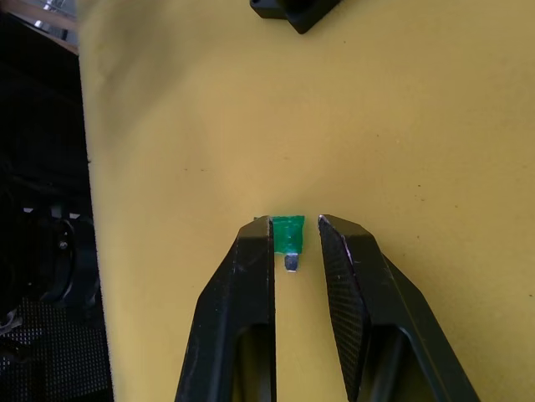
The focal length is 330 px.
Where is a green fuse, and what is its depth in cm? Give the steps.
Position in the image: (290, 234)
Edges: (288, 216), (288, 270)
Size in pixels = 270 - 216 = 54 px
Real size ≈ 1.7 cm
Distance = focal length * real size / size in pixels = 330 * 1.7 / 54 = 10.4 cm
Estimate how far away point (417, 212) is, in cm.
8.7
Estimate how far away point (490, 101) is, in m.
0.081
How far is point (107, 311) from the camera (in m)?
0.173
